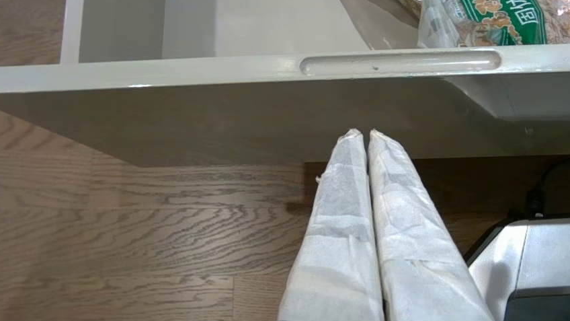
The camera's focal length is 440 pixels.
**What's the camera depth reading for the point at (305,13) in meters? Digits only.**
0.519

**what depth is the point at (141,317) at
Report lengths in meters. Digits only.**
0.864

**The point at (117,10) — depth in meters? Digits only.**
0.426

